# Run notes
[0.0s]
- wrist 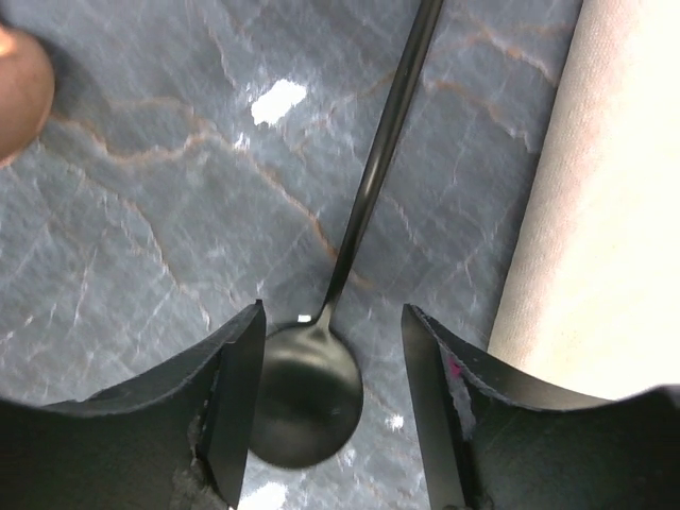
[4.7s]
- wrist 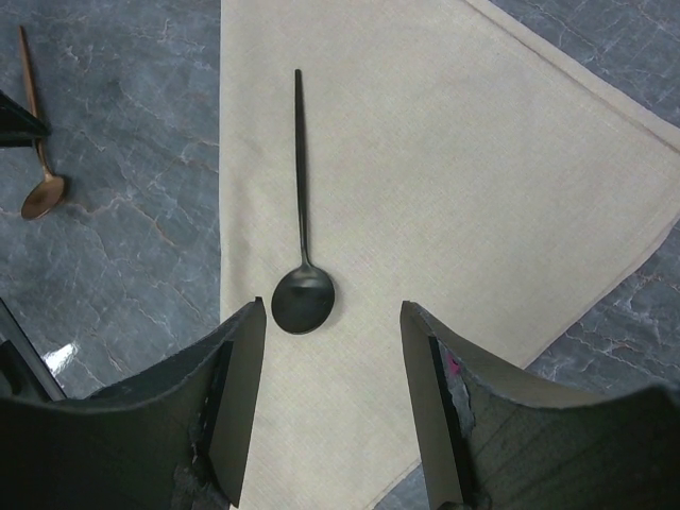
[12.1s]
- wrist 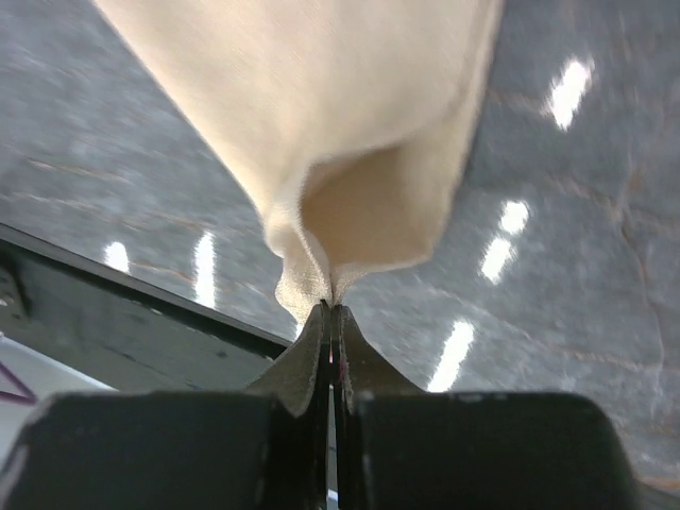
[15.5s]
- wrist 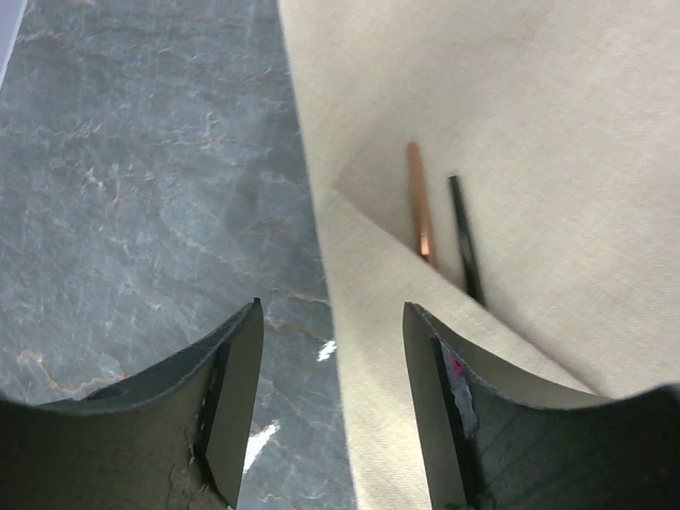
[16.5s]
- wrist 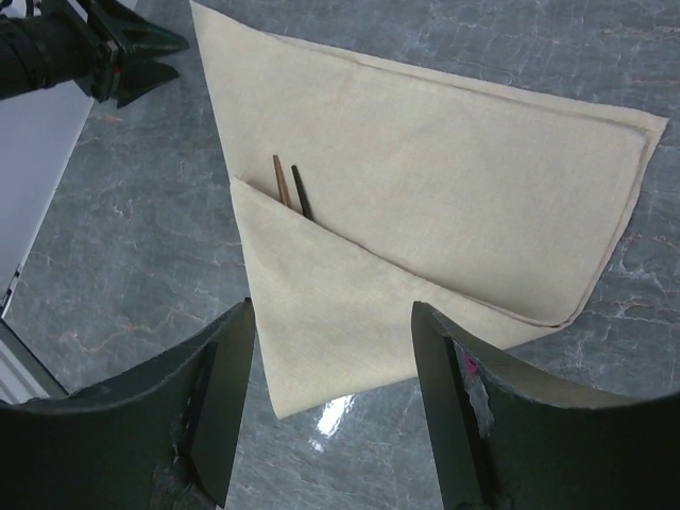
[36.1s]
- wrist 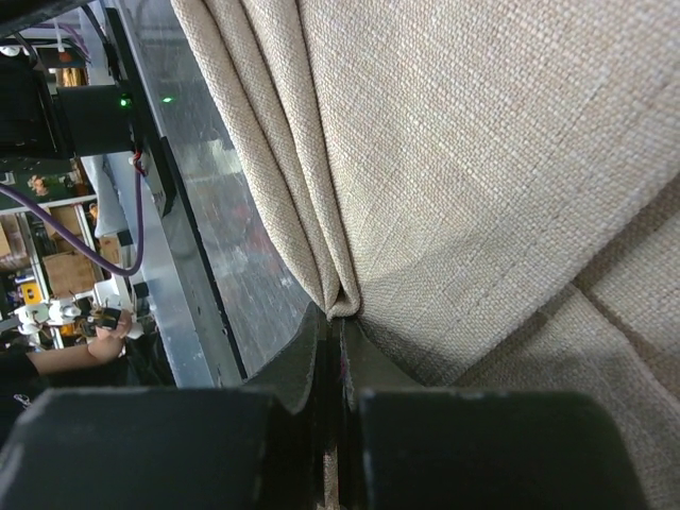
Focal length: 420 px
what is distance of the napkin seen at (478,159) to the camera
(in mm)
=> 80 millimeters
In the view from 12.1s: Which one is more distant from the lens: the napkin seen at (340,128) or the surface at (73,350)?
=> the surface at (73,350)
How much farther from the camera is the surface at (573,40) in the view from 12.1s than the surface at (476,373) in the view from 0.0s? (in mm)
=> 54 millimeters
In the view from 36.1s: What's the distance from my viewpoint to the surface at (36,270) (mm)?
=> 3435 millimeters
